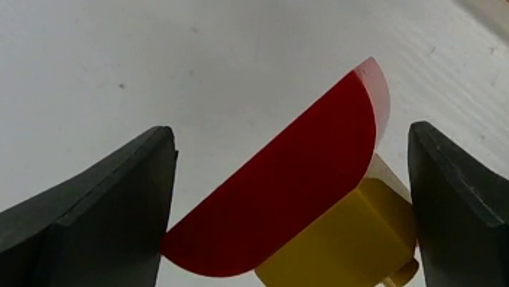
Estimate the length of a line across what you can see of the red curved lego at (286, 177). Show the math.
True span ≈ 1.9 cm
Edges: (262, 150), (320, 215)
Apparent span = √((320 − 262)² + (215 − 150)²) = 87 px
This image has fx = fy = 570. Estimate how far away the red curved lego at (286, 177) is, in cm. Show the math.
Distance from the camera = focal length × true span / apparent span = 570 × 1.9 / 87 = 12.4 cm
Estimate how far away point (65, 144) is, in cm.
29.4
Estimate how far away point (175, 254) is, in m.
0.131
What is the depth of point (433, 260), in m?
0.120
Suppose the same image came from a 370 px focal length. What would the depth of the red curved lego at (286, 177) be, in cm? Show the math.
Distance from the camera = focal length × true span / apparent span = 370 × 1.9 / 87 = 8.1 cm
